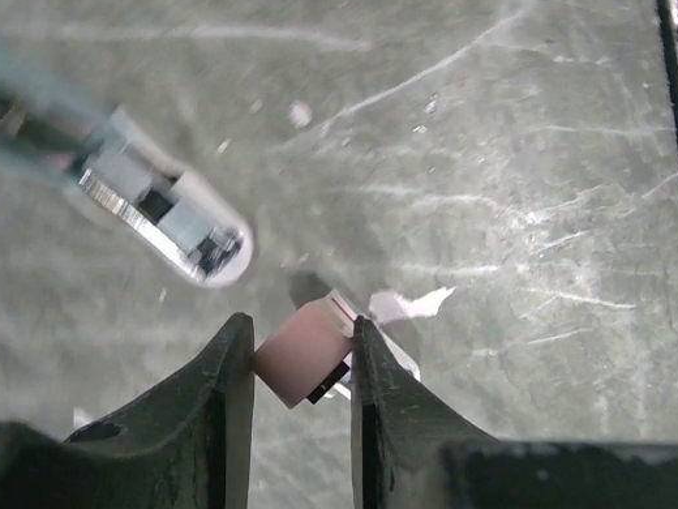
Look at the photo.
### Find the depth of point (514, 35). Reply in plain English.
It's about 199 millimetres away.

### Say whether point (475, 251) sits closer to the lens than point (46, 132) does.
no

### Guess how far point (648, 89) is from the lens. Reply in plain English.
It's 213 millimetres away.

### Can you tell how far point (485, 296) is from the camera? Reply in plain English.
Roughly 226 millimetres from the viewpoint.

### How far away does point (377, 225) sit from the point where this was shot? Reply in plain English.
Approximately 210 millimetres.

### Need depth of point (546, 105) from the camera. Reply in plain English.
Point (546, 105) sits about 208 millimetres away.

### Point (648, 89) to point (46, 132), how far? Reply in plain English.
I get 206 millimetres.

